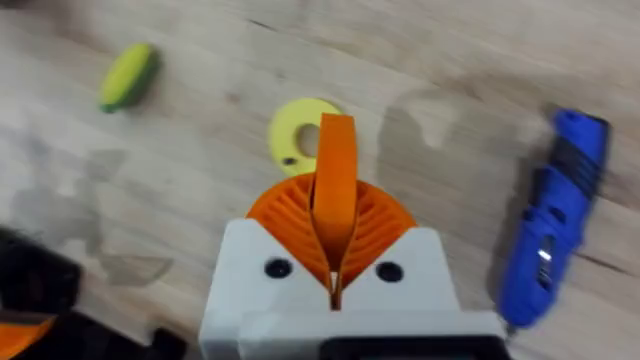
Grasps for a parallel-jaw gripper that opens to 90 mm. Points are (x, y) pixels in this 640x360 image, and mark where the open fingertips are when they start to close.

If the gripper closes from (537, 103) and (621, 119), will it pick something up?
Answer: No

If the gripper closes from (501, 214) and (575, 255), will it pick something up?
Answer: Yes

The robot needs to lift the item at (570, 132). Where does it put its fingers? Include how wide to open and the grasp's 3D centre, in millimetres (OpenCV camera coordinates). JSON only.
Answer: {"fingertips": [[500, 216], [589, 224]], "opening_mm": 81, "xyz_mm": [217, 46, 360]}

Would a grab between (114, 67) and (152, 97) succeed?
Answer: Yes

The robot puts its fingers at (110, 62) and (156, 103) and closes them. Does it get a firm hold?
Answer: Yes

